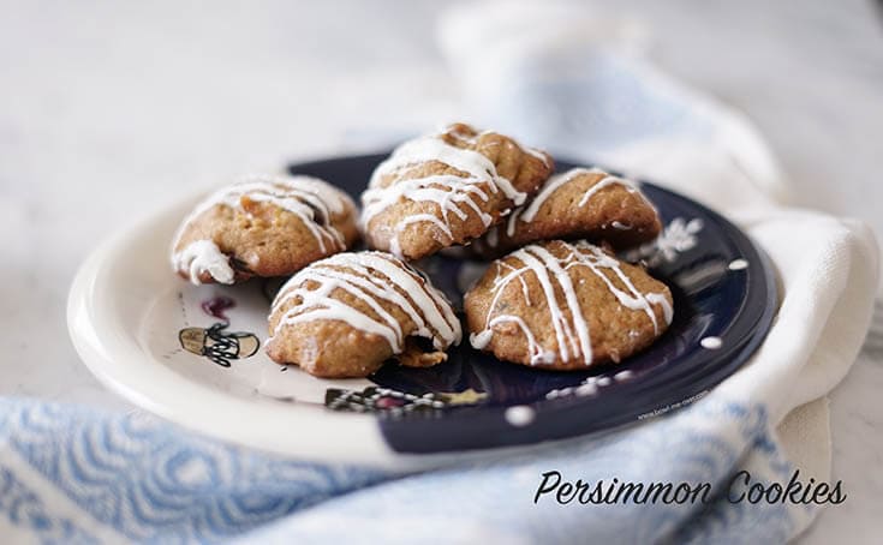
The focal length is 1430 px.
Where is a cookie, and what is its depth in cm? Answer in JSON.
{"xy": [565, 307], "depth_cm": 42.4}
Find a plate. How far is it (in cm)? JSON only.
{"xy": [404, 405], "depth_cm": 40.1}
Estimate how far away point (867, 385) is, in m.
0.446
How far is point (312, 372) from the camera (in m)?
0.413
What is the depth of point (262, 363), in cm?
42.5
